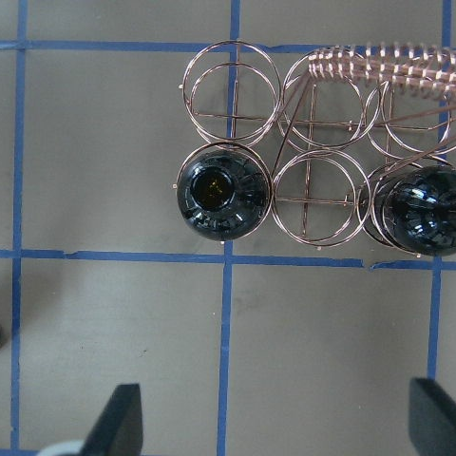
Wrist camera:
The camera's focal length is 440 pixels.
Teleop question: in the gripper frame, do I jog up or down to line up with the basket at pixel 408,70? Up.
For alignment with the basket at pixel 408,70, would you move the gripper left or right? Right.
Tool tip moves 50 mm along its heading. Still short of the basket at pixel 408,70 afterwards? No.
